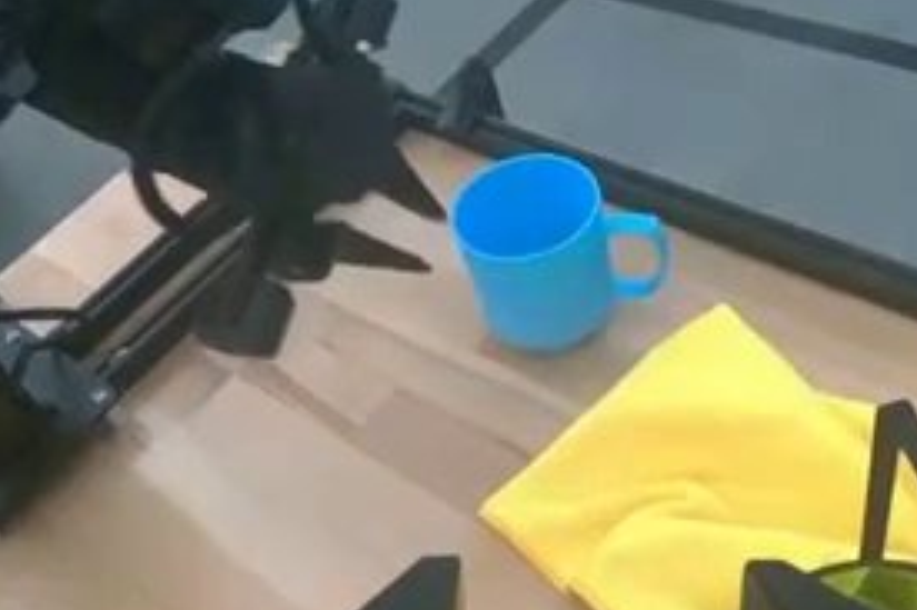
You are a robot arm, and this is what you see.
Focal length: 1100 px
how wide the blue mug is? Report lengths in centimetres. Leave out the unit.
8.8

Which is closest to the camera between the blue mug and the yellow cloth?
yellow cloth

